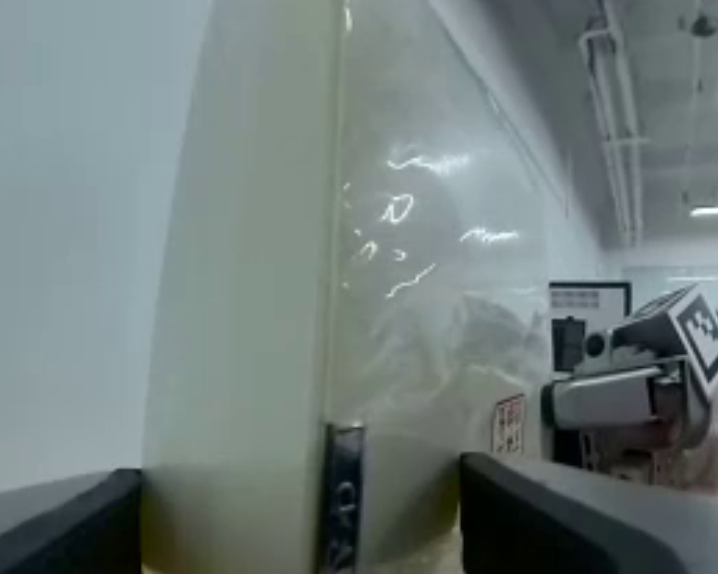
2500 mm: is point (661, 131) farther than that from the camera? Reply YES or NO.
YES.
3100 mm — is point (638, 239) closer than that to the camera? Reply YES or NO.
NO.
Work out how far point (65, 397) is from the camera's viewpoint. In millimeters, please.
Approximately 439 mm.
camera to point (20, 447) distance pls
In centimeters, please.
Its depth is about 38.9 cm.
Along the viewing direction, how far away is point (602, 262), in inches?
Roughly 220.2 in.
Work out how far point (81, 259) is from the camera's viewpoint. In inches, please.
18.1 in, roughly.
